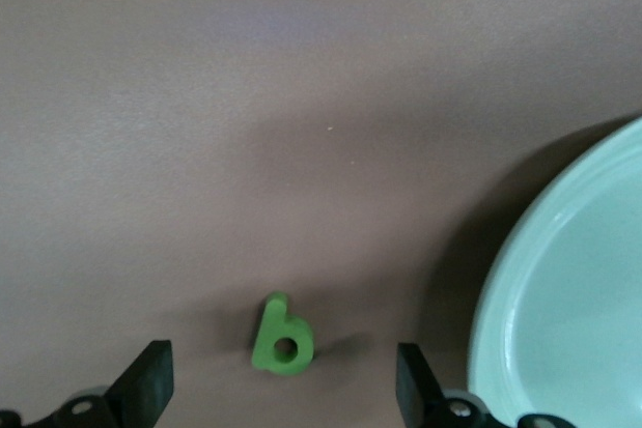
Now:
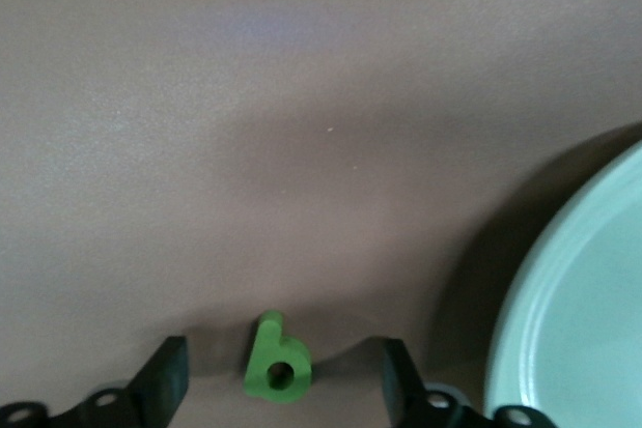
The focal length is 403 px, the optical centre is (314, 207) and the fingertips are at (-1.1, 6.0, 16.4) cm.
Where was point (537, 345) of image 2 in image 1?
[517, 323]
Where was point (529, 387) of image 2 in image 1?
[509, 361]
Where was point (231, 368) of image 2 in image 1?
[240, 343]
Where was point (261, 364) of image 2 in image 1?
[267, 339]
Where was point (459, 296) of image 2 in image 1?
[446, 279]
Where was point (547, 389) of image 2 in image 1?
[526, 363]
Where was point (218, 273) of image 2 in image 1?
[229, 257]
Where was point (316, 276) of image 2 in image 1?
[318, 260]
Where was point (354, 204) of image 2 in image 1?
[351, 196]
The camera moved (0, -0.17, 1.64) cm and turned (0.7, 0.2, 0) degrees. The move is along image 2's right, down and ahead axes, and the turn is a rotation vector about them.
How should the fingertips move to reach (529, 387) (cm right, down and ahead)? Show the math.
In image 1: (509, 361)
Lens distortion: small
Without the rotation = (509, 361) rotated by (-0.7, -0.2, 0) degrees = (508, 366)
Parallax in x = 508 − 529 = -21 px
Pixels from centre = 508 − 314 = 194 px
Depth = (focal length × move right − pixels from centre × move ahead) / parallax = (403 × 0 − 194 × 1.64) / (-21) = (0 − 318.16) / (-21) = -318.16 / (-21) = 15.2 cm
Right of the camera ≈ 8.3 cm
Down from the camera ≈ 6.8 cm
From the fingertips = (right, down, depth) − fingertips = (8.3, 6.8, 15.2) − (-1.1, 6.0, 16.4) = (9.4, 0.8, -1.2) cm
Would closing now pinch that exact spot? no
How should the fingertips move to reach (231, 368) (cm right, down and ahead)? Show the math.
In image 1: (240, 343)
Lens distortion: small, but the point shifts too little to triangulate reliably
Depth ≈ 15.6 cm
Right of the camera = (x − centre x) × depth / focal length = (231 − 314) × 15.6 / 403 = -3.2 cm
Down from the camera = (y − centre y) × depth / focal length = (368 − 207) × 15.6 / 403 = 6.2 cm
From the fingertips = (right, down, depth) − fingertips = (-3.2, 6.2, 15.6) − (-1.1, 6.0, 16.4) = (-2.1, 0.2, -0.8) cm
Would closing now pinch that exact spot? maybe
